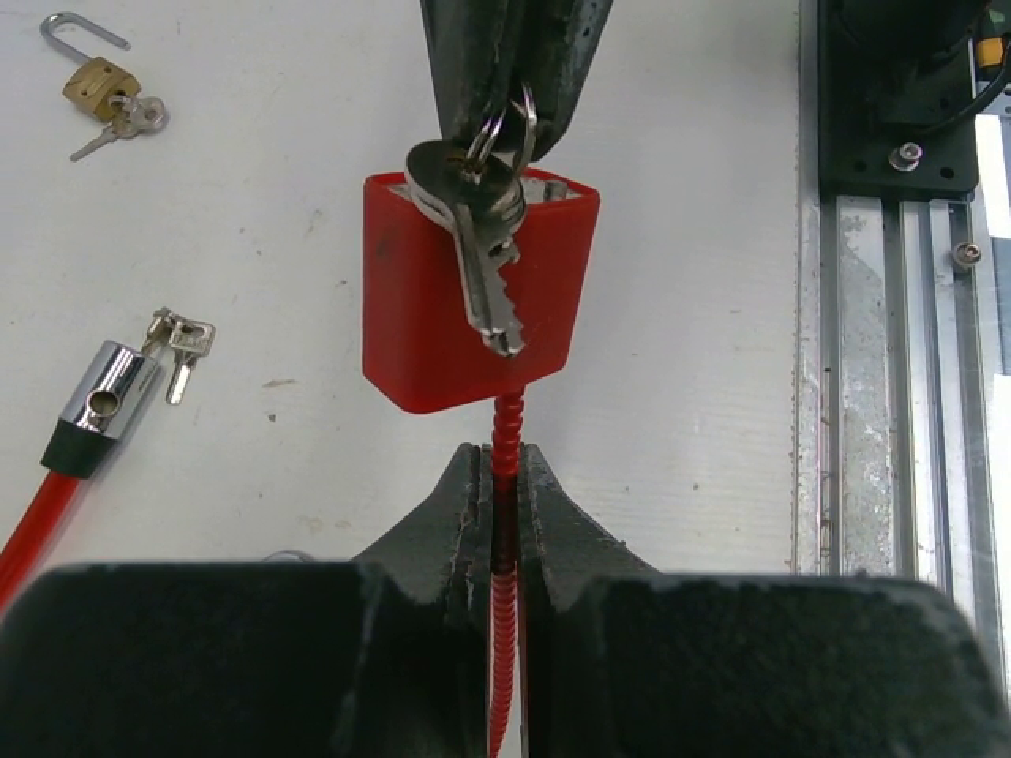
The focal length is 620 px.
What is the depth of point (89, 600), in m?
0.034
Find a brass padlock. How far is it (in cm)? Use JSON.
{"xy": [100, 79], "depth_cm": 33.1}
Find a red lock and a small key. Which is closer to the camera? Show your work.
Red lock: pixel (427, 359), depth ≈ 8.8 cm
Small key: pixel (191, 338), depth ≈ 29.3 cm
Comparison: 8.8 < 29.3
Closer: red lock
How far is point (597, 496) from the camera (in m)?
0.264
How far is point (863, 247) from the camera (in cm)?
29.3
